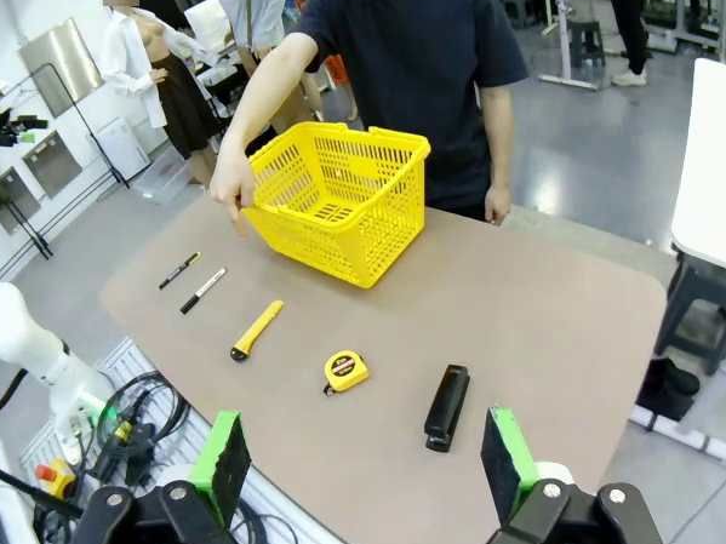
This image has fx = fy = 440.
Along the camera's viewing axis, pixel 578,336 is 60.9 cm out.
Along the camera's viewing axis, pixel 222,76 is 272.7 cm out.
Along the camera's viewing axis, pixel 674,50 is 314.6 cm out.
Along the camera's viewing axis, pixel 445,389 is 57.4 cm out.
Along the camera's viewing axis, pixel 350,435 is 60.4 cm out.
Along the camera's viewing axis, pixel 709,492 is 98.5 cm out.
